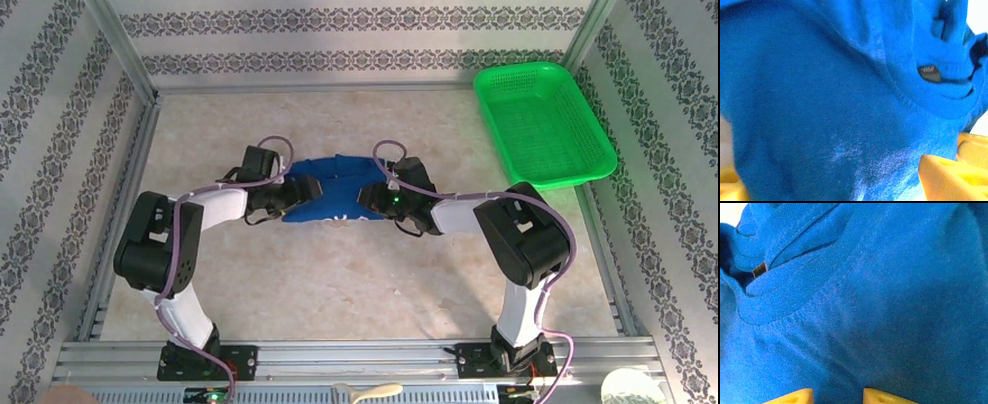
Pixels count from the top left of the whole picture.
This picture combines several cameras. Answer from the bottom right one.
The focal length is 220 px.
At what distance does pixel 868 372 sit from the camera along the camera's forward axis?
87 millimetres

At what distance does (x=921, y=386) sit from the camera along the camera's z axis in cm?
7.8

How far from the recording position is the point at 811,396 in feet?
0.27

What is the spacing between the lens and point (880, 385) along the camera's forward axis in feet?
0.28

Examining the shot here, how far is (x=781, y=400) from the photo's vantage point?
7.5 cm

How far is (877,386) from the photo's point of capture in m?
0.09

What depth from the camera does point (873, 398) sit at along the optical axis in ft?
0.26

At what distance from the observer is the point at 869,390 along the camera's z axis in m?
0.09
